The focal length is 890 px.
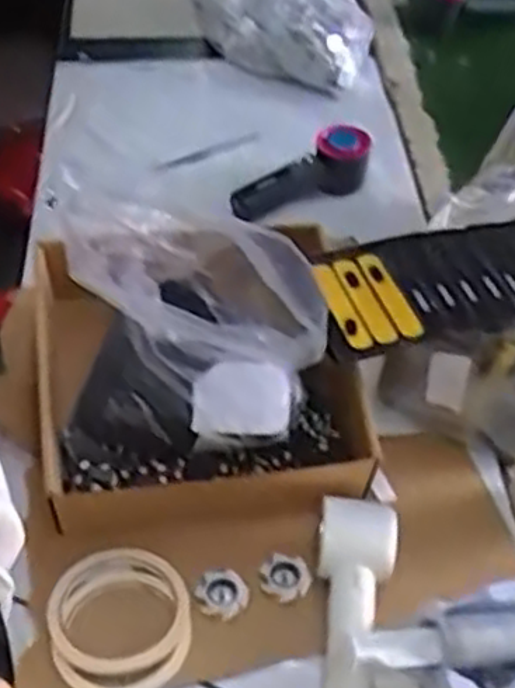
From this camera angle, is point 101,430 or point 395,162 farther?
point 395,162

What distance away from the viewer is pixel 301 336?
622 mm

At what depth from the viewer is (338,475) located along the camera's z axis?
610 mm

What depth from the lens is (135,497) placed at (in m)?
0.626

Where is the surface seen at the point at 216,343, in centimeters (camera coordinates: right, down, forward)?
(-2.9, 0.0, 63.2)

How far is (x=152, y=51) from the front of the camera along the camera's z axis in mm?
1147

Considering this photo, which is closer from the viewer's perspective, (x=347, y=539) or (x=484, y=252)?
(x=347, y=539)

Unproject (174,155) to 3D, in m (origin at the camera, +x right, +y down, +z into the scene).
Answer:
(-0.092, -0.208, 1.005)

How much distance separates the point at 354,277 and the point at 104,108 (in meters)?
0.497

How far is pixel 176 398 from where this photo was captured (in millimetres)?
658

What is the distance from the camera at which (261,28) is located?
1.095 metres

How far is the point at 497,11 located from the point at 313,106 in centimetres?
36.0

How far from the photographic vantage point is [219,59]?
1132 mm

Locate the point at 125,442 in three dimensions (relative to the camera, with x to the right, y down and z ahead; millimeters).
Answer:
(-104, 78, 699)

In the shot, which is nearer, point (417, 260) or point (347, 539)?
point (347, 539)

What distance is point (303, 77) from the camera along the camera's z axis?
42.20 inches

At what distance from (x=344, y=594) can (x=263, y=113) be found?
24.74 inches

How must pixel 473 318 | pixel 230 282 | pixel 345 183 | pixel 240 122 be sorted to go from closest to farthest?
pixel 473 318
pixel 230 282
pixel 345 183
pixel 240 122

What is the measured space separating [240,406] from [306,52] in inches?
22.56

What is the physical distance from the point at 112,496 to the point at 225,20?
718 mm

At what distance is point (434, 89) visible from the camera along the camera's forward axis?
116.3 cm

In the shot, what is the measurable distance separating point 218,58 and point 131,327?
57.0cm

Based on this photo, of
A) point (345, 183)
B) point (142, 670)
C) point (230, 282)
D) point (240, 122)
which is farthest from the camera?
point (240, 122)
